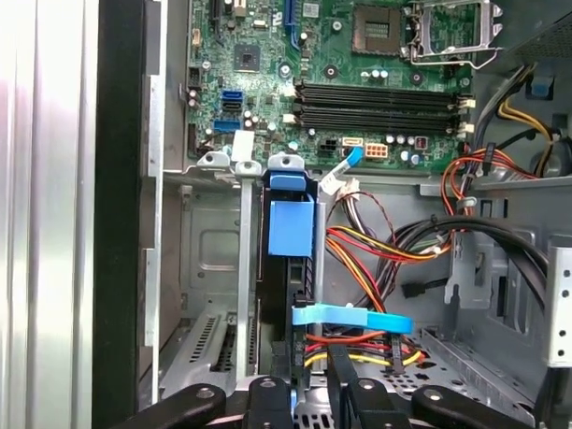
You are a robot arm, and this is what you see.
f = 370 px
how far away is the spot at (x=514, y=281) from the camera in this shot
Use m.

~0.320 metres.

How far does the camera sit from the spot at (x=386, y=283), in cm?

~27.6 centimetres.

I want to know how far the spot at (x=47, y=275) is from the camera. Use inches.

~12.8 inches.

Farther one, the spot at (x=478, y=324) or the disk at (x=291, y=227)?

The spot at (x=478, y=324).

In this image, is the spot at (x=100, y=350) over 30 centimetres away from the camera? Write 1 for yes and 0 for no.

0

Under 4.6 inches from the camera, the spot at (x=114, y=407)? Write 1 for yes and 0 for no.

0

